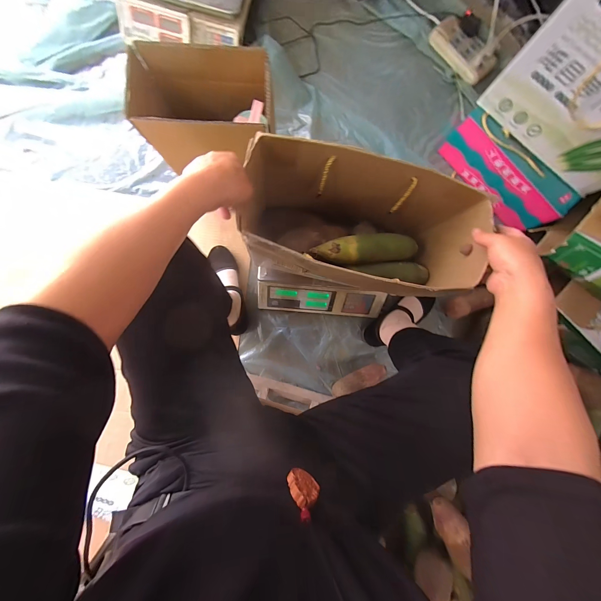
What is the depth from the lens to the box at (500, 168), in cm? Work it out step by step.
Opposite edges: (452, 129), (556, 221)
Actual size across the line of sight ≈ 37.3 cm
Apparent size = √((556 - 452)² + (221 - 129)²) = 139 px
Focal length ≈ 260 px
Distance = focal length · actual size / apparent size = 260 · 37.3 / 139 = 69.8 cm
